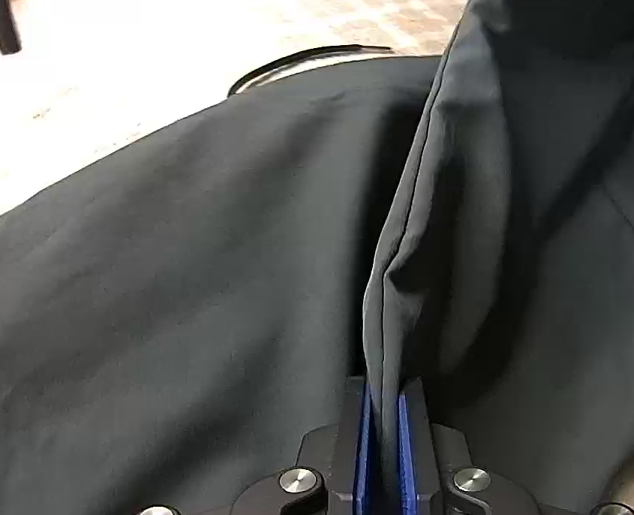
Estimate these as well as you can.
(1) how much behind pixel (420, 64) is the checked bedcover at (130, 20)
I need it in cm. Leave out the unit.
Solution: 5.7
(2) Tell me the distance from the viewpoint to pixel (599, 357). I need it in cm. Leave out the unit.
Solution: 15.7
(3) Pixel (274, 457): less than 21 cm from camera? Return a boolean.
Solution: True
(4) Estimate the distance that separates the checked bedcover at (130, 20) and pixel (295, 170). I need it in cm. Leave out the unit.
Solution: 19.7
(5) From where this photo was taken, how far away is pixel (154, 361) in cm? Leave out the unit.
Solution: 13.0
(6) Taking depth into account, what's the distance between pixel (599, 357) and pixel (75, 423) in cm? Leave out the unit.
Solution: 19.0
